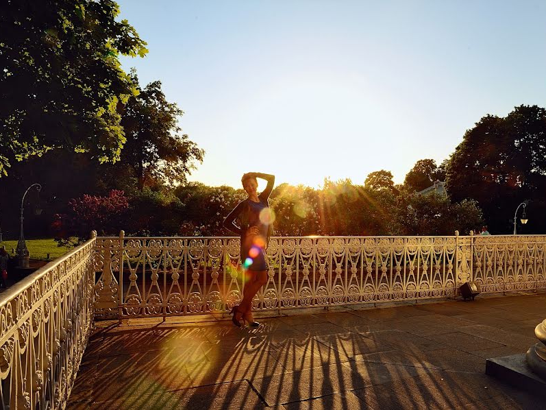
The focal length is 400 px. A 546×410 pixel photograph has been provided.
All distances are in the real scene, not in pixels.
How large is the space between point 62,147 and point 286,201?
8303 mm

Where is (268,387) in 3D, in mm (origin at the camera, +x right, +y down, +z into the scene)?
(-44, 1730, 3826)

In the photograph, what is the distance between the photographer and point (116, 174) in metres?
40.9

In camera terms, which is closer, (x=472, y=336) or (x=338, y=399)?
(x=338, y=399)

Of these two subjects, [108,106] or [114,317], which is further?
[108,106]

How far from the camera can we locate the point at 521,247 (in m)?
9.32

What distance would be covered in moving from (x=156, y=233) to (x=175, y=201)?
6.35 ft

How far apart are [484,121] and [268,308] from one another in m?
39.5

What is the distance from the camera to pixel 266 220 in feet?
19.7

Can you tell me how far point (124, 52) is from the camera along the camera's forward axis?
12.2 meters

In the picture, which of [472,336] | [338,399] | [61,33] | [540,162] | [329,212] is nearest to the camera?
[338,399]

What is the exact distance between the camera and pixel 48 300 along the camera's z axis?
2637mm

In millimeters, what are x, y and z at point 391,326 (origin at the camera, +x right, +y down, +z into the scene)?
(1838, 1873, 6210)

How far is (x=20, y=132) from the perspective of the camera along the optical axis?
11533 millimetres

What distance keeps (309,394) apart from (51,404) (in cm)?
208

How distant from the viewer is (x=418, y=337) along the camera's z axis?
553cm

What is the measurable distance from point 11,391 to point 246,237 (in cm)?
414

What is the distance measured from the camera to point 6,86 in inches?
417

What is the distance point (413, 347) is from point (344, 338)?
919 mm

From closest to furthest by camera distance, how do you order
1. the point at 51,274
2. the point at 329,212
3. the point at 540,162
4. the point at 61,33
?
the point at 51,274 < the point at 61,33 < the point at 329,212 < the point at 540,162

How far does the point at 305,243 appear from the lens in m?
7.39

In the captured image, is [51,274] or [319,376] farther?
[319,376]

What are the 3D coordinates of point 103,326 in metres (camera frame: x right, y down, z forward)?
(-2.54, 1.82, 6.12)
